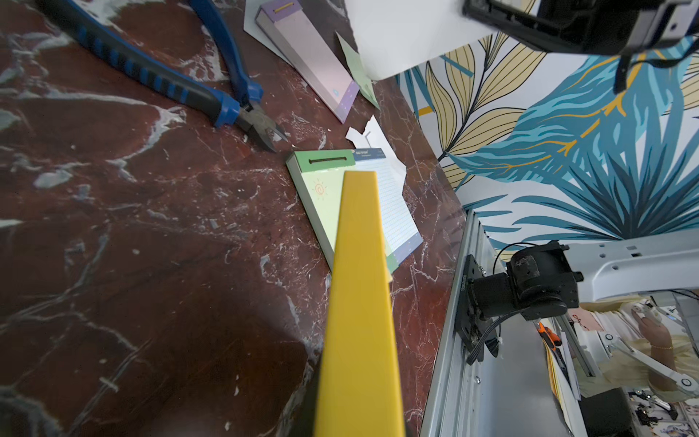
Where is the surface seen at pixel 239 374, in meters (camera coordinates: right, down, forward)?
(-0.066, 0.089, 0.148)

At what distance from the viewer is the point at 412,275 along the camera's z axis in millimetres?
333

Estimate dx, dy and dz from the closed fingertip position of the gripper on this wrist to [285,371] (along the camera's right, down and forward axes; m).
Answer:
(-0.043, 0.048, 0.071)

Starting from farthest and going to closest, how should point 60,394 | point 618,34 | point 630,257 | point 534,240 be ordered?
point 534,240 → point 630,257 → point 618,34 → point 60,394

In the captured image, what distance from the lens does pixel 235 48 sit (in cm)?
21.4

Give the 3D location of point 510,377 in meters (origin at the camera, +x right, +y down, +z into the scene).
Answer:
(0.297, 0.272, 0.445)

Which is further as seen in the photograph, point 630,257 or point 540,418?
point 540,418

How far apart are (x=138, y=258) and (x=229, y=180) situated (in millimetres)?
76

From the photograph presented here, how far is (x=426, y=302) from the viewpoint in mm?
336

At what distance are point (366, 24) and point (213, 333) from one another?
8.19 inches

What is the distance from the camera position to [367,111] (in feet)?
1.36

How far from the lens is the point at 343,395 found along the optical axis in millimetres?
43

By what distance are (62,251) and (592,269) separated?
0.50 m

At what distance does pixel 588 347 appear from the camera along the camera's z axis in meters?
1.03

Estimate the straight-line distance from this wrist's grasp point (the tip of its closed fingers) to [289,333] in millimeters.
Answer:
98

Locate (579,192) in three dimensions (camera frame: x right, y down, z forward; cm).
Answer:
(53.3, -5.6, 56.3)

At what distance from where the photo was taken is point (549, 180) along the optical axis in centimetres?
58.3

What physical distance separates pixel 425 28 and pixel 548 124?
0.55 metres

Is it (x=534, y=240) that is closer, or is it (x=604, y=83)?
(x=604, y=83)

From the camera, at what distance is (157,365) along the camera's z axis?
124 millimetres

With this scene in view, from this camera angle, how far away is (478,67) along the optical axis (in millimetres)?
565

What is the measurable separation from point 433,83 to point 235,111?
58.4cm

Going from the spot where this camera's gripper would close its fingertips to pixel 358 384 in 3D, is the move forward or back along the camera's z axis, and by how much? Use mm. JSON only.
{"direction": "back", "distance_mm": 50}

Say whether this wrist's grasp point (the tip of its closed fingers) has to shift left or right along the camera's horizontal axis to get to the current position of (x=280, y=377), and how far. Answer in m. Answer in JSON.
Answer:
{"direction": "left", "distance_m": 0.045}

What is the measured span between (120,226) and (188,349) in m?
0.07

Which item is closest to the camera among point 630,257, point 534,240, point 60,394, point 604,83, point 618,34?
point 60,394

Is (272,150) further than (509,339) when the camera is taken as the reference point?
No
